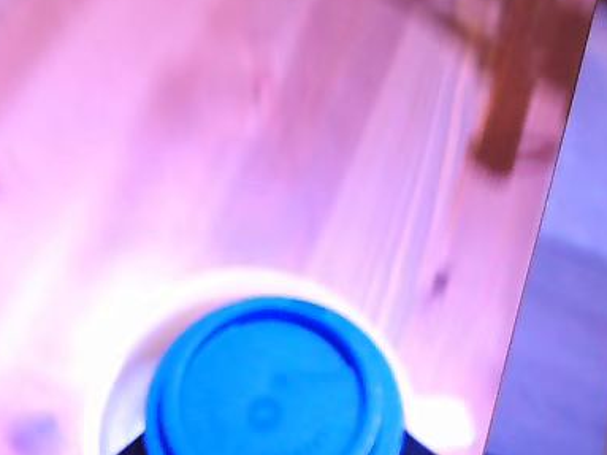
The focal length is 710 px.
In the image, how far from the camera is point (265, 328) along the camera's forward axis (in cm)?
9.7

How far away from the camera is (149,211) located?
0.281 metres

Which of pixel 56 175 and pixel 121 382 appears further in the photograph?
pixel 56 175

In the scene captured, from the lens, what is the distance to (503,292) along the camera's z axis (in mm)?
303

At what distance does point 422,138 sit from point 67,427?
0.642ft

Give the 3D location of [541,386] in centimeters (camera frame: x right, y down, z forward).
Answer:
(36.8, 24.8, 114.4)

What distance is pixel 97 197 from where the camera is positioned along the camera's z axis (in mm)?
279

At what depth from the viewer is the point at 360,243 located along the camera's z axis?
298 millimetres

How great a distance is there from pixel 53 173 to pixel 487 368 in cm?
18.8

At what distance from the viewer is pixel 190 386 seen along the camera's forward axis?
91 mm

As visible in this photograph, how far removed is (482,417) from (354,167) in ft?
0.378

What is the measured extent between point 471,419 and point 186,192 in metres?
0.142

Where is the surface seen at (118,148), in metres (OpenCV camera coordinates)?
(-0.076, -0.033, 0.291)

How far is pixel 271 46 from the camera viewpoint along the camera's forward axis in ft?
1.097

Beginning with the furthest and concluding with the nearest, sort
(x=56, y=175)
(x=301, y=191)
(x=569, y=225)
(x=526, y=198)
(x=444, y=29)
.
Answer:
(x=569, y=225) > (x=444, y=29) > (x=526, y=198) > (x=301, y=191) > (x=56, y=175)

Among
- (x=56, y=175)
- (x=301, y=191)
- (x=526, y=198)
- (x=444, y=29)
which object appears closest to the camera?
(x=56, y=175)

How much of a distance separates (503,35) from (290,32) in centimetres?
10.9

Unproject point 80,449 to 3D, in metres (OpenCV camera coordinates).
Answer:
(-0.076, 0.075, 0.234)

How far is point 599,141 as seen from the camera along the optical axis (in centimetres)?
139.6

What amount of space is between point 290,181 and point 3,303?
125 mm

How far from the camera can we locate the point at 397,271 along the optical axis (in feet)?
0.970

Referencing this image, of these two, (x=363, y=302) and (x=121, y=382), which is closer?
(x=121, y=382)

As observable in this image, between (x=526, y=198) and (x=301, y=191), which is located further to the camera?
(x=526, y=198)
